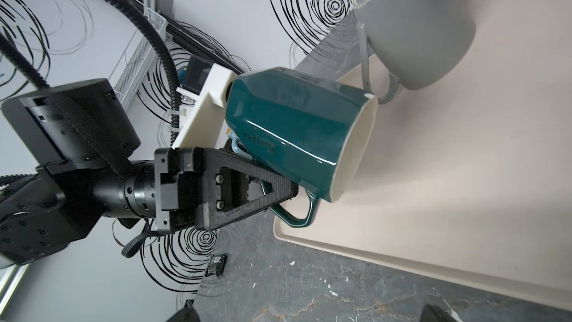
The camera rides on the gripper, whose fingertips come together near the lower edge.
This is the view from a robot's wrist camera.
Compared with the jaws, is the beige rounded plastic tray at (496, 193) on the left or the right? right
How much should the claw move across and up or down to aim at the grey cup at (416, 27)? 3.7 inches to the right and 4.5 inches up
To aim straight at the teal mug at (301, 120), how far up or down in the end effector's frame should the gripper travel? 2.2 inches up
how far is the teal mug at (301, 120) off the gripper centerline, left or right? 0.3 inches to the left
